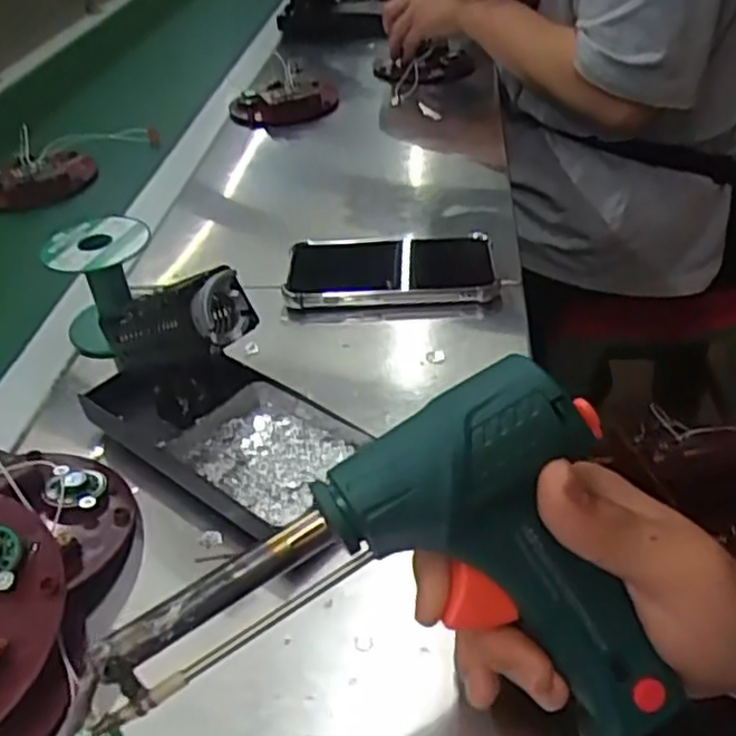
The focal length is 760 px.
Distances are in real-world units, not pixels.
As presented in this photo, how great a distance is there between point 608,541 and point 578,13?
662mm

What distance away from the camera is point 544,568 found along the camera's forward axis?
255 millimetres

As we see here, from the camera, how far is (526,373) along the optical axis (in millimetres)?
246

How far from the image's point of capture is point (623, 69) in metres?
0.701

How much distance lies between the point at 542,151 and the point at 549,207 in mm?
70

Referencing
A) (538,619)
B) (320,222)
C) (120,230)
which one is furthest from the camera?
(320,222)

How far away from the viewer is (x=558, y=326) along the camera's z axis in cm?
94.5

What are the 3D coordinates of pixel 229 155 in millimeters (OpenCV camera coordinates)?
(-165, -252, 896)

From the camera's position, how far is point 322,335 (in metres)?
0.533

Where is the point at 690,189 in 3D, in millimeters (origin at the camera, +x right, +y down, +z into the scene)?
(374, -207, 876)

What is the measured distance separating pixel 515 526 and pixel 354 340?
0.981ft

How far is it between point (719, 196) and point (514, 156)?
0.248 metres

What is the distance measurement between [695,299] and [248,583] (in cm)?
88.5

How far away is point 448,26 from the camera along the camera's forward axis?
0.844 m

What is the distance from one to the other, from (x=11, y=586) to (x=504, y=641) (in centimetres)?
20.3

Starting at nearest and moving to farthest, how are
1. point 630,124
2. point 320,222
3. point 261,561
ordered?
point 261,561 < point 630,124 < point 320,222

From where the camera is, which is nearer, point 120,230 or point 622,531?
point 622,531

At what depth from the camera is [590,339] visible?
3.196 feet

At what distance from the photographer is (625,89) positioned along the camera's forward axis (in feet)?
2.339

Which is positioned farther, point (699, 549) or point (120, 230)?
point (120, 230)

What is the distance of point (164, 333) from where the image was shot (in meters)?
0.363

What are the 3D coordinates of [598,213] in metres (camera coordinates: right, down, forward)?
(0.269, -0.180, 0.882)
